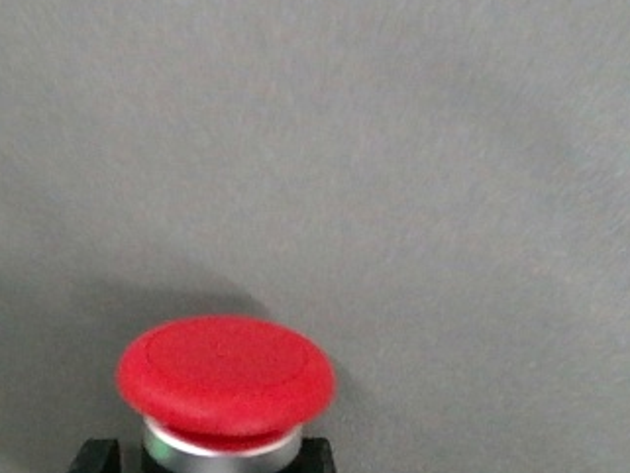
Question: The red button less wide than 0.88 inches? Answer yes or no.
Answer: No.

